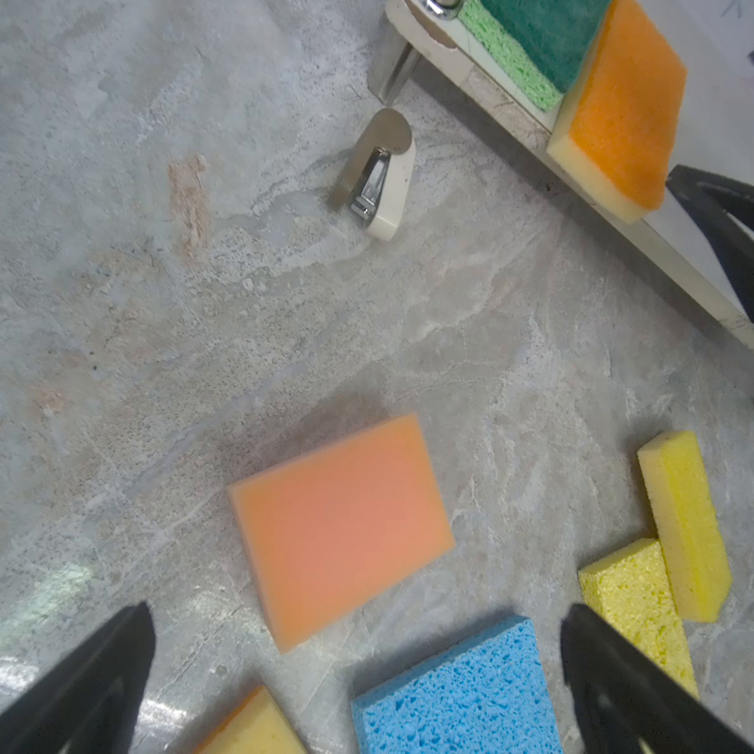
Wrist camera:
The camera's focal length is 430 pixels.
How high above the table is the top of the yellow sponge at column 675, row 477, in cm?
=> 3.3 centimeters
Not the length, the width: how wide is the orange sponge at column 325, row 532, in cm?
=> 7.0 centimeters
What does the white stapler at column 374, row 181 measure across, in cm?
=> 3.8 centimeters
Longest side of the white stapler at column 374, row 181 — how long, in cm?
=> 6.0 centimeters
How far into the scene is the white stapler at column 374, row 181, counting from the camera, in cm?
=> 24.5 centimeters
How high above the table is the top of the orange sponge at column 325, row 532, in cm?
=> 3.1 centimeters
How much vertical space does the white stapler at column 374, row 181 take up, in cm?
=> 2.7 centimeters
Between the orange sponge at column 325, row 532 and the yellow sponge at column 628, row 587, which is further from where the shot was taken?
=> the yellow sponge
